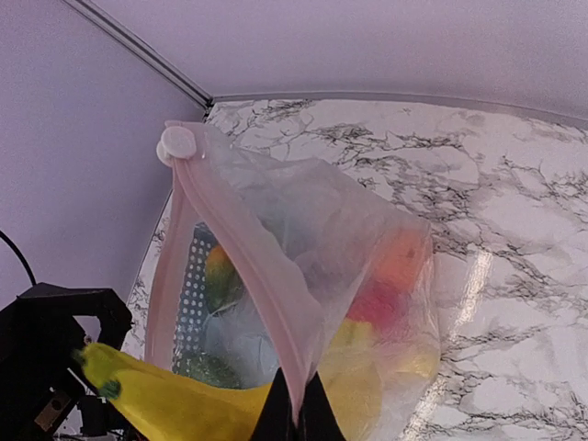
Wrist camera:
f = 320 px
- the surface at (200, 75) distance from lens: 69.6 centimetres.
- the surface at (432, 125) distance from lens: 42.2 centimetres.
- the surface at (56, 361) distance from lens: 13.1 centimetres.
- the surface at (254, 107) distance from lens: 65.3 centimetres.
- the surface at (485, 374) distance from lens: 28.2 centimetres.
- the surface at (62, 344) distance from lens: 13.1 centimetres.
